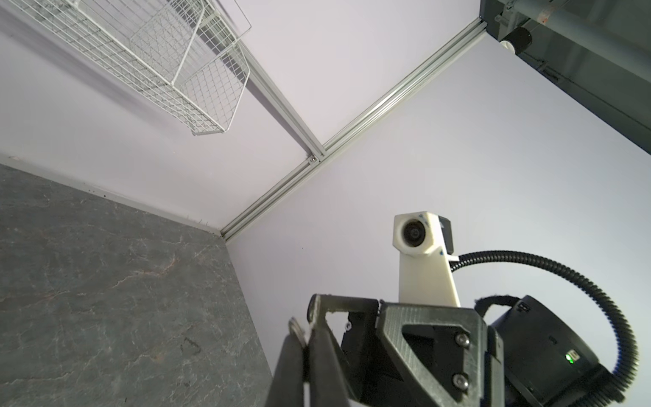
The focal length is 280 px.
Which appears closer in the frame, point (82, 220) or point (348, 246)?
point (82, 220)

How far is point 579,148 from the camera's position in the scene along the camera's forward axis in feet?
2.240

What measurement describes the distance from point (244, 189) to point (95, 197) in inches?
14.51

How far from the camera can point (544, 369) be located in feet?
0.756

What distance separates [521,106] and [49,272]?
99.7cm

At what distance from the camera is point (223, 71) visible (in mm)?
507

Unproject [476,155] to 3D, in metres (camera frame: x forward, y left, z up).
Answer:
(0.744, -0.371, 0.114)

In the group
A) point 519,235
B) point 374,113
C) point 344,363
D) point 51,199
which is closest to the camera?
point 344,363

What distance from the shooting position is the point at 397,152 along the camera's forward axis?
811 millimetres

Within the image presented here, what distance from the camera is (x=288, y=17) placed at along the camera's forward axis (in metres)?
0.500

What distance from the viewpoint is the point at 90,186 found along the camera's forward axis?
1.692ft

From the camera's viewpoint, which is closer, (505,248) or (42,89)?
(42,89)

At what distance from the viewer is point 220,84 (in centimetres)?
52.1

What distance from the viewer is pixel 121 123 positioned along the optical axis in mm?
491

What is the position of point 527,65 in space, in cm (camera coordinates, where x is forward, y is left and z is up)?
(76.8, -51.4, 33.4)

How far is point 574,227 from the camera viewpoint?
0.647 metres

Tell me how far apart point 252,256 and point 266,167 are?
0.252 meters

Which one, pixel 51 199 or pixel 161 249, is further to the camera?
pixel 161 249

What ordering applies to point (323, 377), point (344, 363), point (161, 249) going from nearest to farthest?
point (323, 377)
point (344, 363)
point (161, 249)

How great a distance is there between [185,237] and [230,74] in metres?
0.397

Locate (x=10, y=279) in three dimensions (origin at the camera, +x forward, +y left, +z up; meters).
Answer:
(0.331, 0.399, -0.090)

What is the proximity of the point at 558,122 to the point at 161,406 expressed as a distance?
0.953 meters

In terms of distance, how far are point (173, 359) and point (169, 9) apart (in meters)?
0.523
